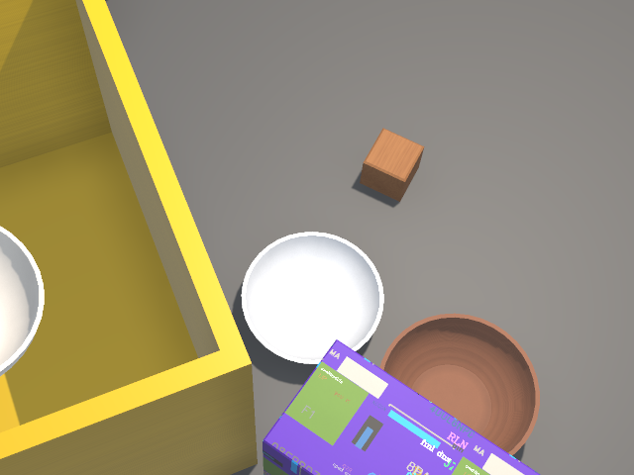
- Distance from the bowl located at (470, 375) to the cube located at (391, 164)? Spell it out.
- Seventeen centimetres
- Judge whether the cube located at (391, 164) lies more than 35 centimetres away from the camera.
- Yes
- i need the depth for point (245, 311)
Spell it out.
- Seventy-one centimetres
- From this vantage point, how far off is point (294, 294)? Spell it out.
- Seventy-four centimetres
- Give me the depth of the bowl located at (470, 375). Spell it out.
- Seventy-two centimetres
